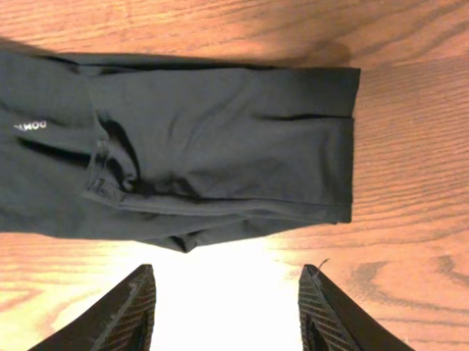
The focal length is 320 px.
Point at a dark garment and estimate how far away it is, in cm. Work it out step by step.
Position in the image: (182, 154)
Opposite edges: (126, 238), (138, 56)
Size in the image = √((138 - 126)² + (238 - 56)²) = 182 px
Real size ≈ 18.3 cm
Depth = focal length · real size / size in the image = 320 · 18.3 / 182 = 32.2 cm
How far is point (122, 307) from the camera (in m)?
0.067
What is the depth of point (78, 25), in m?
0.325
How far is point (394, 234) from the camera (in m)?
0.296
